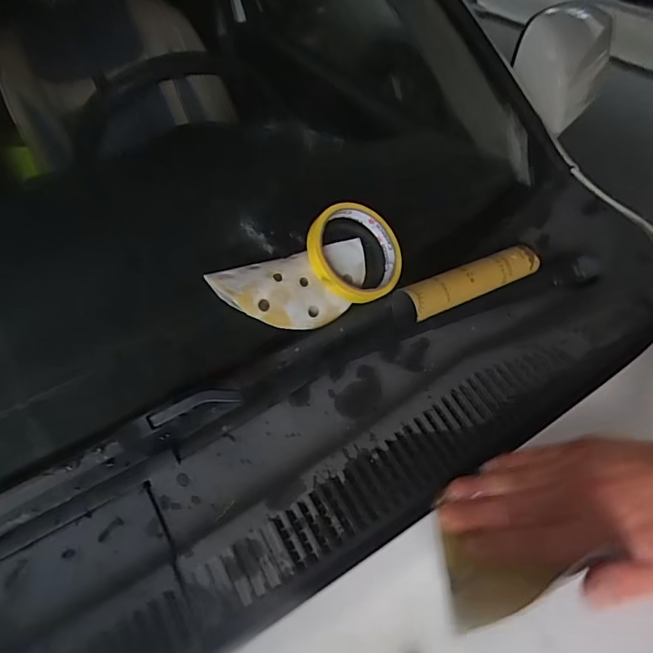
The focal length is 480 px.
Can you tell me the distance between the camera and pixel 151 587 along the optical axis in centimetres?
30.9

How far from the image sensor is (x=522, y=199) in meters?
0.557

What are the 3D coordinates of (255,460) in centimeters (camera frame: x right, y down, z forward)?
(-5.4, 10.3, 36.7)

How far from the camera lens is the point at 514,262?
17.46 inches

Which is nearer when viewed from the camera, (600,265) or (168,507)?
(168,507)

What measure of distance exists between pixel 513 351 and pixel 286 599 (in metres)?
0.270

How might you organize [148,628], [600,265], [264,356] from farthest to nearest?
[600,265] > [264,356] > [148,628]

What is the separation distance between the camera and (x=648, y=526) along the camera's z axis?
283mm

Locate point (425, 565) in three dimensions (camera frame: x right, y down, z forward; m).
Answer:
(0.067, 0.161, 0.322)

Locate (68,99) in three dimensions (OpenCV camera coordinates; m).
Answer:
(-0.597, -0.525, 1.107)

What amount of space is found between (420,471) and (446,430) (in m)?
0.040

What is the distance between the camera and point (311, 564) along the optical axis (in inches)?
12.64

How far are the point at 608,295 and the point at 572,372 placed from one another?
11.7cm

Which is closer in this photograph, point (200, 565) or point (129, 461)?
point (200, 565)

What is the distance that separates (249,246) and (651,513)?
1.135 feet

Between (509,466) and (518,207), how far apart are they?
12.59 inches

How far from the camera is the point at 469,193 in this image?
566 millimetres

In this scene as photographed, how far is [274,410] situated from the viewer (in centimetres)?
38.5

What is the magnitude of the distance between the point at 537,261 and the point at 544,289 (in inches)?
1.17

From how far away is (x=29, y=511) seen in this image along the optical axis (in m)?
0.341

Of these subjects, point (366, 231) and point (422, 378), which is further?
point (366, 231)

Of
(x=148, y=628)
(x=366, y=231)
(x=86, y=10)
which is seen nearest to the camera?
(x=148, y=628)

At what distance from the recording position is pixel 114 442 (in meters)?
0.349
